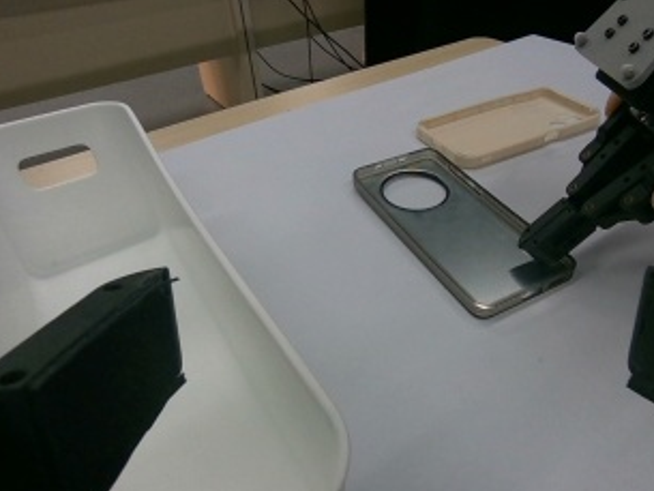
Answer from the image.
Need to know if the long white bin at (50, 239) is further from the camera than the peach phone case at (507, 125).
Nope
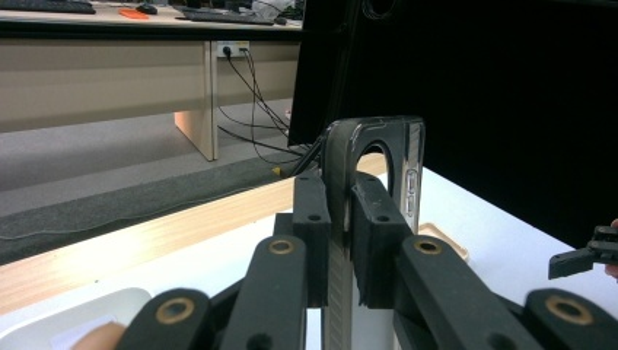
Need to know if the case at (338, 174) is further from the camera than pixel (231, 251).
Nope
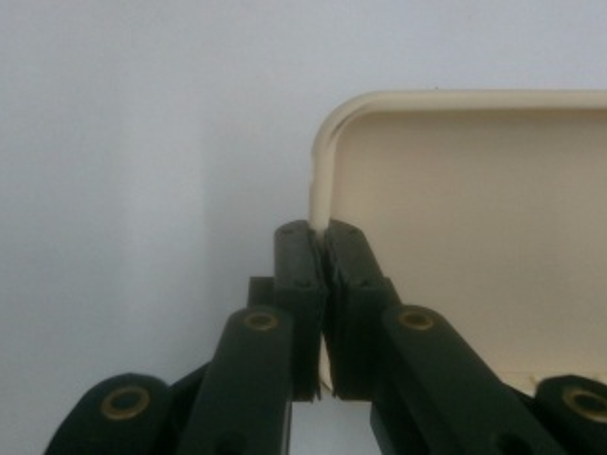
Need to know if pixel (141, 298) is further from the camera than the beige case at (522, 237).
Yep
